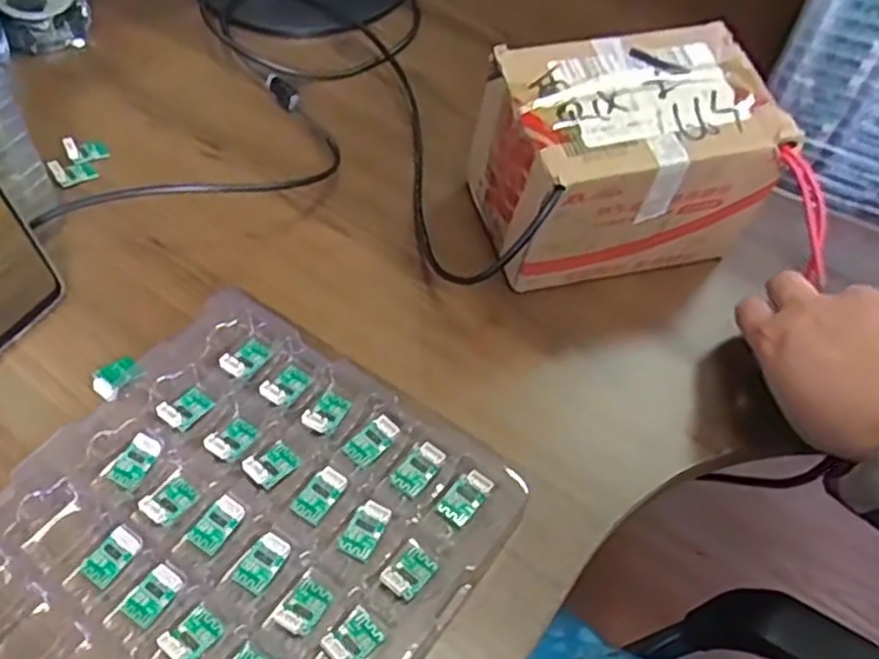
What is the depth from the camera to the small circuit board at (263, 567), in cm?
36.1
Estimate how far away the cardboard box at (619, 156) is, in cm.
44.2
